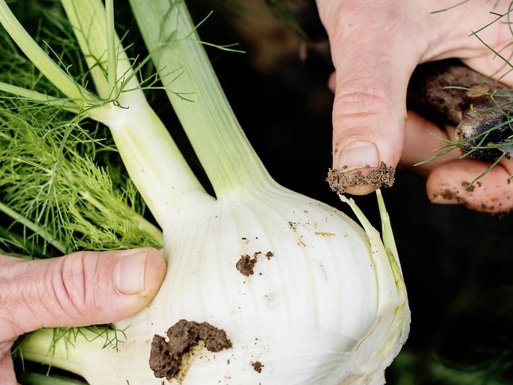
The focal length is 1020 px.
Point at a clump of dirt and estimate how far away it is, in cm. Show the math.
Location: (184, 345)
Opposite edges: (148, 363), (223, 330)
Span in the image = √((223 - 148)² + (363 - 330)²) = 82 px
Actual span ≈ 3.0 cm
Distance = focal length × actual span / span in the image = 1020 × 3.0 / 82 = 37.3 cm
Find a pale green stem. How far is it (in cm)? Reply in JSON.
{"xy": [169, 29], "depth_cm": 42.4}
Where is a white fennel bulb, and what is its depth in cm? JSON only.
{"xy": [241, 355], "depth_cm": 37.1}
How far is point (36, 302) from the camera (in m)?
0.40
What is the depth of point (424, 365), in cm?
55.0
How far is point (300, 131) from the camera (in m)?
0.53
